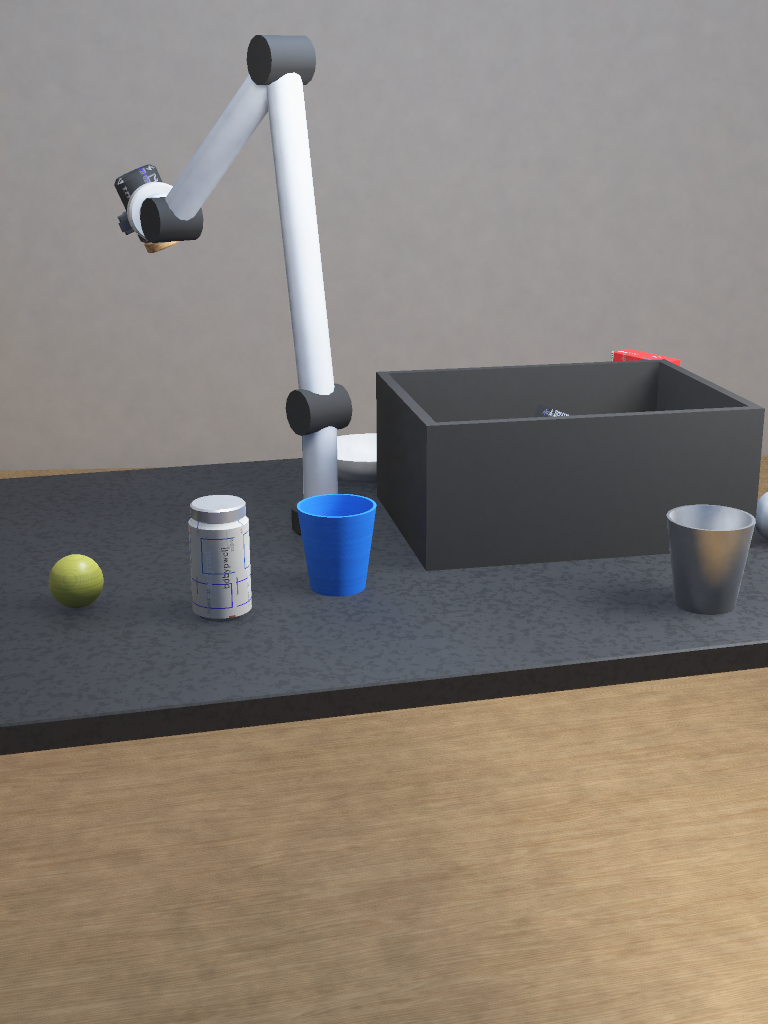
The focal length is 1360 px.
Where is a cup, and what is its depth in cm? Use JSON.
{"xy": [337, 541], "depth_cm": 144.2}
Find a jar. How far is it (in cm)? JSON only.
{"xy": [220, 558], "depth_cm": 137.6}
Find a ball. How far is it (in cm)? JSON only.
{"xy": [76, 581], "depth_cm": 141.0}
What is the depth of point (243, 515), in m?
1.385
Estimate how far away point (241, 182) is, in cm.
450.6
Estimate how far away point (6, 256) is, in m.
4.531
